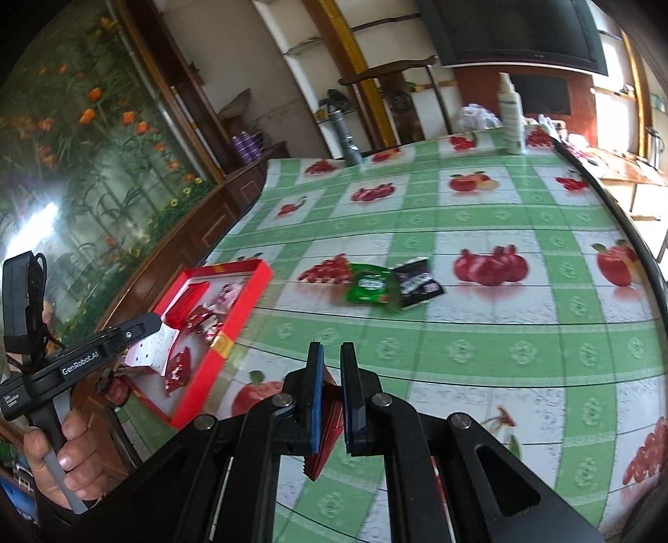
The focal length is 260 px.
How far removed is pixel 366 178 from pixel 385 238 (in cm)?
24.2

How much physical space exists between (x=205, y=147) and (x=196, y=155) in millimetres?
205

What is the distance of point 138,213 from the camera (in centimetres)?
98.9

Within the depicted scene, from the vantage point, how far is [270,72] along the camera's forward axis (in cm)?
126.4

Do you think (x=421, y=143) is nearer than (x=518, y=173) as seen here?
No

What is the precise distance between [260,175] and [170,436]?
61.20 inches

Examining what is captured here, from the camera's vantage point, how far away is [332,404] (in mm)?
102

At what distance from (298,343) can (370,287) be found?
97mm

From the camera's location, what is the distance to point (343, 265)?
337 millimetres

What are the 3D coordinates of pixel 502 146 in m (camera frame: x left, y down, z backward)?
(-0.375, -0.297, -0.410)

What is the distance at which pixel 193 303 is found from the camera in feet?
1.307

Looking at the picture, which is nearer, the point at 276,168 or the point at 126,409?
the point at 126,409

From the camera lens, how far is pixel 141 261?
0.966 m

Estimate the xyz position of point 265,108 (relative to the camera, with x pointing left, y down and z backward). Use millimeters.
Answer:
(468, -1245, -1495)

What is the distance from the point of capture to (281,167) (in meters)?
0.686

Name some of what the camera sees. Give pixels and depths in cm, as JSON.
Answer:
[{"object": "red snack packet", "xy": [328, 430], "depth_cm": 9.7}, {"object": "table", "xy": [480, 234], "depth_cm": 27.6}, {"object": "black packet", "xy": [418, 282], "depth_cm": 24.2}, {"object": "green packet", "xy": [368, 288], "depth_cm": 26.5}, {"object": "grey cylinder", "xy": [349, 140], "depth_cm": 57.2}, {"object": "white spray bottle", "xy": [512, 113], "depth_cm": 31.8}]

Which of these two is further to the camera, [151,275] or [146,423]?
[151,275]

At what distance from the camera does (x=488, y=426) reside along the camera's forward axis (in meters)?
0.141
